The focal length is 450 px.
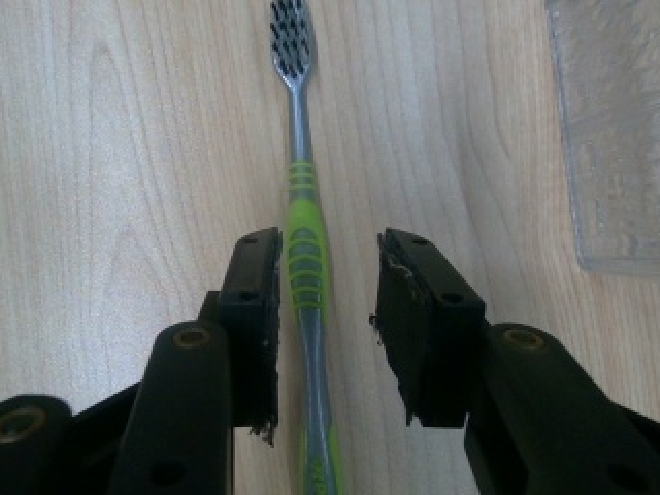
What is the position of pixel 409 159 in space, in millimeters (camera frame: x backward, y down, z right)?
(-153, -29, 26)

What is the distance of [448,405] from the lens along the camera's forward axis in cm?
8.0

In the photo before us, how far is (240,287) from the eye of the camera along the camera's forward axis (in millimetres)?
79

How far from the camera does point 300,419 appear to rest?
14.7 centimetres

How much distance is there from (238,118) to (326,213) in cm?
4.2

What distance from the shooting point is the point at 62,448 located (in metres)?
0.05

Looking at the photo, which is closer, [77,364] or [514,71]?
[77,364]

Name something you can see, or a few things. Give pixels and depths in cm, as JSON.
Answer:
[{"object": "green-and-grey toothbrush", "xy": [306, 248], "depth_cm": 12.4}]

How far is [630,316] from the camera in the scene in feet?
0.55

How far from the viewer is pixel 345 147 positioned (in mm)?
149

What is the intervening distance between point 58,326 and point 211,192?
0.211 ft

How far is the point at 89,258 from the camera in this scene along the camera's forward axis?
0.443 ft

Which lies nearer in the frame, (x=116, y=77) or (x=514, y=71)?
(x=116, y=77)

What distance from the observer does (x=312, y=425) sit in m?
0.14

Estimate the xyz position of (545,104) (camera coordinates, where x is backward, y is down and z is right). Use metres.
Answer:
(-0.161, -0.049, 0.074)

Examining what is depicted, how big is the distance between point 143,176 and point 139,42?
0.04 meters

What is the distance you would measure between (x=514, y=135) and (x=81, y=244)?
148mm
